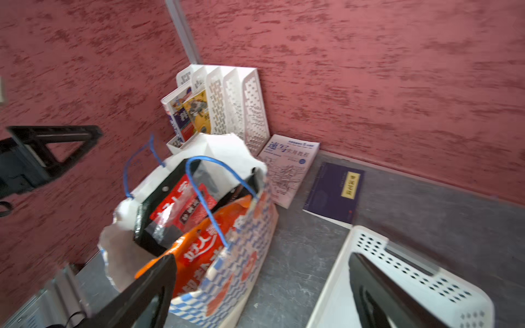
Measured from the fingertips in the gripper frame, the bag at pixel [205, 305] lies 71 mm left, 175 mm down and 72 mm forward.
